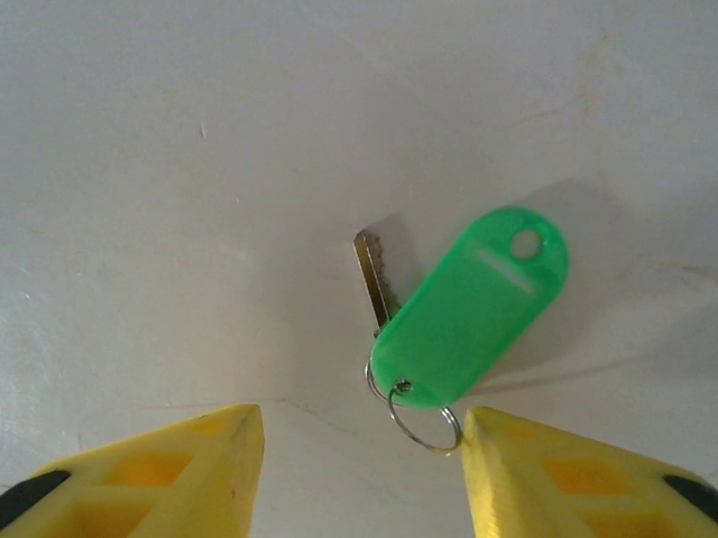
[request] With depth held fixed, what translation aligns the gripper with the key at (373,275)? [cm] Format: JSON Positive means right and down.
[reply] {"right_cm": 0.2, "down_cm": -2.9}
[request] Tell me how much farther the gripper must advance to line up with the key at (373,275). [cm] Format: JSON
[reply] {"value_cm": 1.3}
